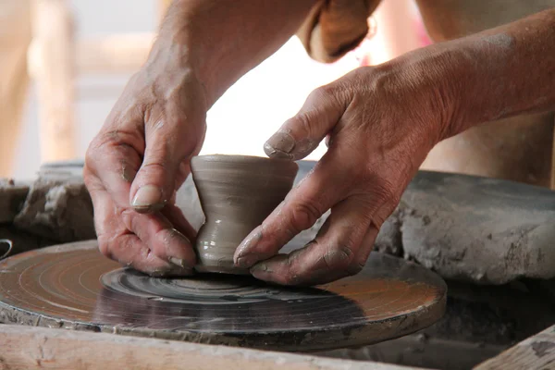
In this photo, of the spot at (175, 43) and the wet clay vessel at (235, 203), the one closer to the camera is the wet clay vessel at (235, 203).
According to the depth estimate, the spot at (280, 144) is fifty-nine centimetres from the camera.
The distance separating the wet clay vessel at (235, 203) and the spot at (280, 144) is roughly seven centimetres.
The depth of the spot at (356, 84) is sixty-two centimetres.
